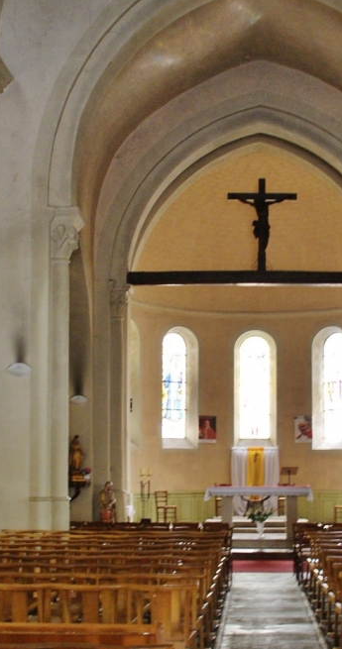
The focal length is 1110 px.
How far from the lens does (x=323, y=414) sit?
2877 centimetres

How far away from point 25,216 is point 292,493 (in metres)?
8.28

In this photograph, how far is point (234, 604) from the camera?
1327cm

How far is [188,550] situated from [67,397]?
5.77 metres

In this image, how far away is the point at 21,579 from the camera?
7232mm

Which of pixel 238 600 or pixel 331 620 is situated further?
pixel 238 600

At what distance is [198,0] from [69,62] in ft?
7.68

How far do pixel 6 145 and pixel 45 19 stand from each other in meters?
1.87

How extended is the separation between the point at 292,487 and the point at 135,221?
19.2 ft

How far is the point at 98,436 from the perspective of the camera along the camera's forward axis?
19791 millimetres

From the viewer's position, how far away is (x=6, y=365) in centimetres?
1516

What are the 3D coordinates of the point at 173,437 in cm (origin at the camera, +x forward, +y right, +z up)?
(2886, 8, -296)

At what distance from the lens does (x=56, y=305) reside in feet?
51.3

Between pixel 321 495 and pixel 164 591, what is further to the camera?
pixel 321 495

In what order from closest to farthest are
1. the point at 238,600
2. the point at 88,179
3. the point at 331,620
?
1. the point at 331,620
2. the point at 238,600
3. the point at 88,179

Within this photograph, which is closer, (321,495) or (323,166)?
(323,166)

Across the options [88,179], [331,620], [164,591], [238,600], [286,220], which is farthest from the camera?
[286,220]

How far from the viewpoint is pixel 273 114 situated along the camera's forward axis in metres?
21.0

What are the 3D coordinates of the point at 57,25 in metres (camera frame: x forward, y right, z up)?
(15.96, -1.59, 4.20)

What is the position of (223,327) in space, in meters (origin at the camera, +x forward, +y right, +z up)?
(29.34, 1.40, -0.09)

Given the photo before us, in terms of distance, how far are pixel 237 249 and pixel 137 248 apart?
6.36 m

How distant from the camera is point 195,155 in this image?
21156 mm

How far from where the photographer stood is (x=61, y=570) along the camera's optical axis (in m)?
8.15
